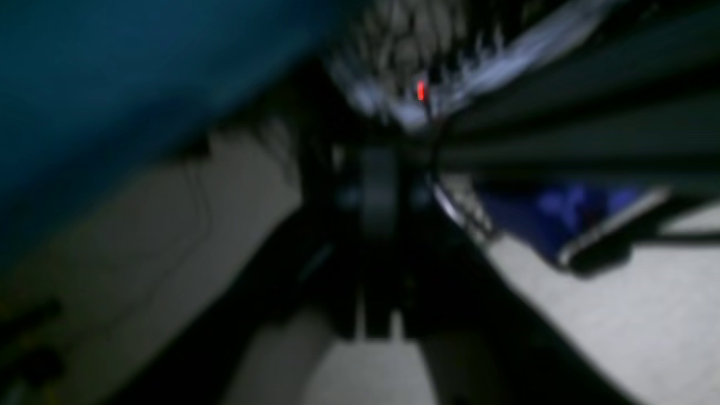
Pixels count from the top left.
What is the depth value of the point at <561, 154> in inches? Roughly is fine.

9 inches, roughly.

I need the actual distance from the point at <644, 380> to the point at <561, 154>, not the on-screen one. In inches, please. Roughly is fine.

Somewhere around 43 inches.

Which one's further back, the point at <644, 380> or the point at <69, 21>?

The point at <644, 380> is the more distant one.

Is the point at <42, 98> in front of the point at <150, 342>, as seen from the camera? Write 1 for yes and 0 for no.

1

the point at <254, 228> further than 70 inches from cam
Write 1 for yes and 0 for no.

0

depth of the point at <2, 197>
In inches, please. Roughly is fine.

About 7 inches.

